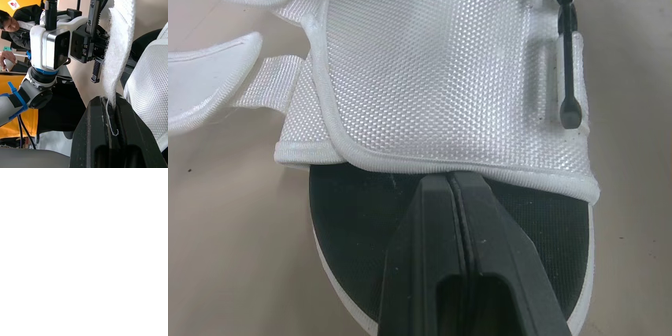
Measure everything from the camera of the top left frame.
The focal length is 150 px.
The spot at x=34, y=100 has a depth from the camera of 13.5 inches.
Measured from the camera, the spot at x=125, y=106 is 2.8 inches away.
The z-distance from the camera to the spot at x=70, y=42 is 8.1 inches.
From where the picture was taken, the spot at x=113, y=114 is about 2.7 inches away.
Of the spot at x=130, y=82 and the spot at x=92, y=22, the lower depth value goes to the spot at x=130, y=82.
